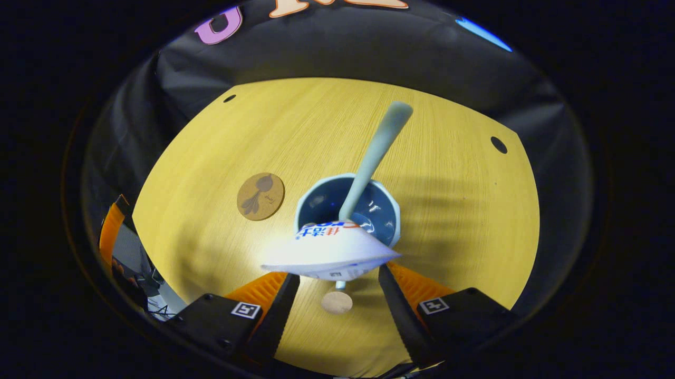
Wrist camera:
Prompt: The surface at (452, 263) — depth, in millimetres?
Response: 165 mm.

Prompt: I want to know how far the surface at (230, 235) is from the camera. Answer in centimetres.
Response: 21.3 cm.

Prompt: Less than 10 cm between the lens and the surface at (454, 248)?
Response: No.

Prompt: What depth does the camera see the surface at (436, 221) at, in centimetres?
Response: 19.3 cm.

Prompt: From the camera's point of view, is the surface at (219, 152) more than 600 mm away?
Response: No.

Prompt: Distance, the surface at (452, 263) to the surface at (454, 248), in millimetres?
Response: 23 mm.

